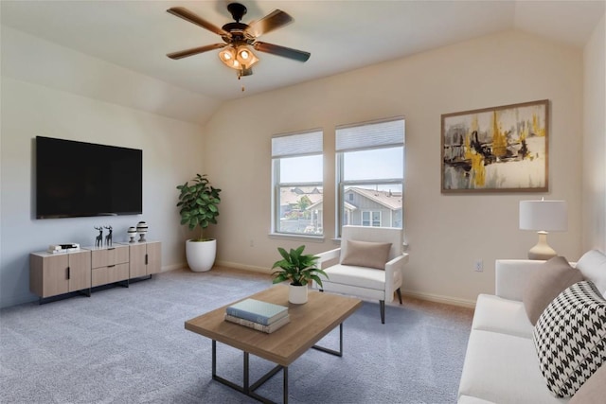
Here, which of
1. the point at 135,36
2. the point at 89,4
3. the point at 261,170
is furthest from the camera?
the point at 261,170

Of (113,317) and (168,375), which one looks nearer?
(168,375)

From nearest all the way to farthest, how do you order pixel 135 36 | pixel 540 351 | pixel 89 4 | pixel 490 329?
pixel 540 351, pixel 490 329, pixel 89 4, pixel 135 36

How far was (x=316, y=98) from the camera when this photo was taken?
177 inches

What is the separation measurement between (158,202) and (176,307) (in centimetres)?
221

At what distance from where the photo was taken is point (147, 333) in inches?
108

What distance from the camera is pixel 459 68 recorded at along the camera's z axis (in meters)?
3.47

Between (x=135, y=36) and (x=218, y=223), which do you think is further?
(x=218, y=223)

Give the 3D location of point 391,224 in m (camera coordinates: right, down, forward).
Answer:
(1.15, 0.29, 4.00)

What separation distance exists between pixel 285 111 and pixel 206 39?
167 cm

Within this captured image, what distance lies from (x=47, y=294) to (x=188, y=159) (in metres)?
2.89

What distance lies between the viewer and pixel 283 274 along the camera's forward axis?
2.19 metres

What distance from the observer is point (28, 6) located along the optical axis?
9.02ft

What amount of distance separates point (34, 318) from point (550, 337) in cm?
418

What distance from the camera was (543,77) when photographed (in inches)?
120

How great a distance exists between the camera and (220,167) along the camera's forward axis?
557 centimetres

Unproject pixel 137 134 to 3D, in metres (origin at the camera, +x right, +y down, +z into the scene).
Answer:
(-2.55, -1.04, 4.76)

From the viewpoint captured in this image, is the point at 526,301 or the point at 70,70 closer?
the point at 526,301

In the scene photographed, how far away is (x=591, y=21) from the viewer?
2469 millimetres

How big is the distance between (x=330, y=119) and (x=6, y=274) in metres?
4.31

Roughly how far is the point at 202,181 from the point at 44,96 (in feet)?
8.07

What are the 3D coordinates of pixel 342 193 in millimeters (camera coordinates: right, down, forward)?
(553, -120, 4344)

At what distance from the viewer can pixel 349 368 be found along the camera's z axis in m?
2.18
